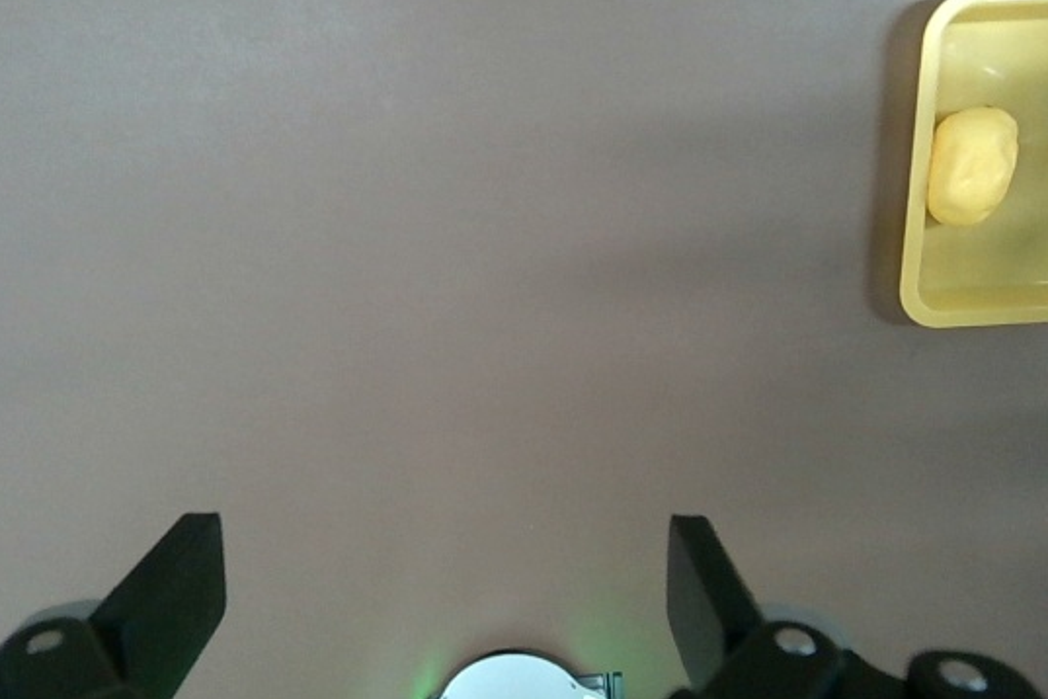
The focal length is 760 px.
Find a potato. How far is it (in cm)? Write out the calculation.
Location: (972, 164)
Opposite edges: (966, 225), (979, 109)
Apparent span = sqrt((979 - 966)^2 + (225 - 109)^2) = 117 px
Actual span: about 8.9 cm
Distance = focal length * actual span / apparent span = 760 * 8.9 / 117 = 57.8 cm
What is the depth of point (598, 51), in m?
0.582
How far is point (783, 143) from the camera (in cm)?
60.0
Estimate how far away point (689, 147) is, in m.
0.601
